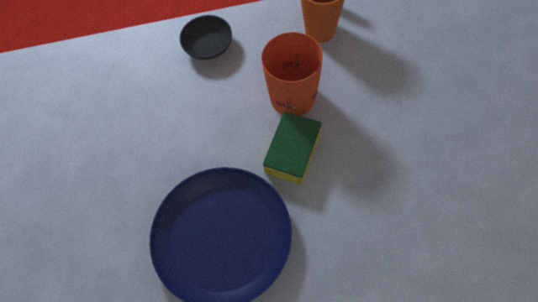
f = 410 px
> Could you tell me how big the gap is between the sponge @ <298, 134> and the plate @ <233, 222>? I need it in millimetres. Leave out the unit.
15
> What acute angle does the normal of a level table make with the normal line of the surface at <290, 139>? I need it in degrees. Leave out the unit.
0
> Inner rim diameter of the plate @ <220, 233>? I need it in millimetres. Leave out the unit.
193
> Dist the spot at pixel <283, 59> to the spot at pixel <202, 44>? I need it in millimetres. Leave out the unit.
169
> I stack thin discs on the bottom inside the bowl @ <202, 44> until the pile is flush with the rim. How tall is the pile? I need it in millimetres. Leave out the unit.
23
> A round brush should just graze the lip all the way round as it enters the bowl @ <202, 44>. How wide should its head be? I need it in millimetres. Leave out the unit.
86
